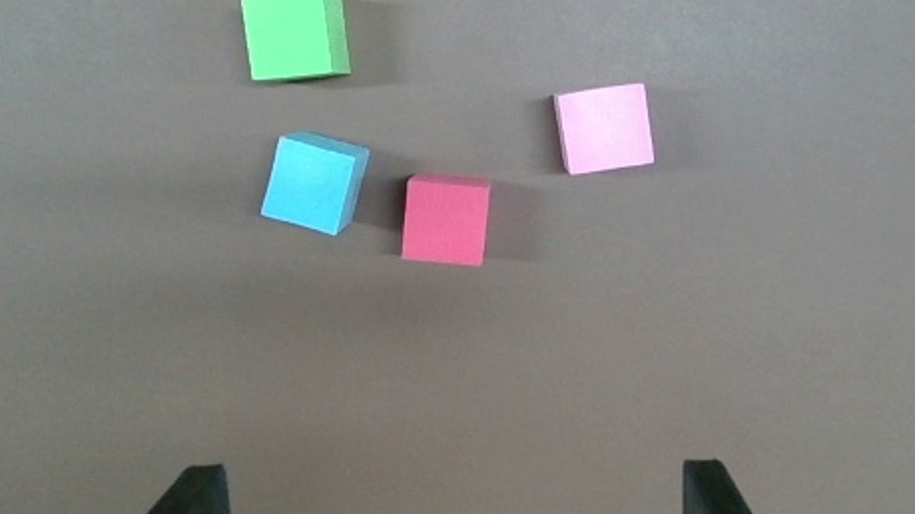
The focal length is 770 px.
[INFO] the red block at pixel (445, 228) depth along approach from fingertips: 41 cm.
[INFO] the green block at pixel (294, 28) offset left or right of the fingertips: 14 cm left.
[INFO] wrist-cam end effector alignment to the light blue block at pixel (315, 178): 13 cm left / 2 cm up.
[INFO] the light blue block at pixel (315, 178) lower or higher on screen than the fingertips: Higher.
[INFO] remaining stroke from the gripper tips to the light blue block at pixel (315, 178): 41 cm.
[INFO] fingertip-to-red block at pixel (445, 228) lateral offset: 3 cm left.
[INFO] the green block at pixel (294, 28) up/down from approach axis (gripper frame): 13 cm up.
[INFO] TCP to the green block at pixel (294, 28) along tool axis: 41 cm.
